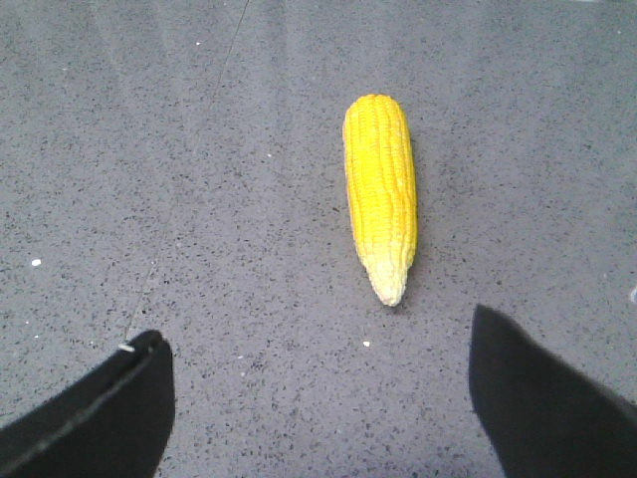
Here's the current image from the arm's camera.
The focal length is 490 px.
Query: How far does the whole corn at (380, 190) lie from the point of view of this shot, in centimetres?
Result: 32.6 cm.
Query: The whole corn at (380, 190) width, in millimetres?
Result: 46 mm.
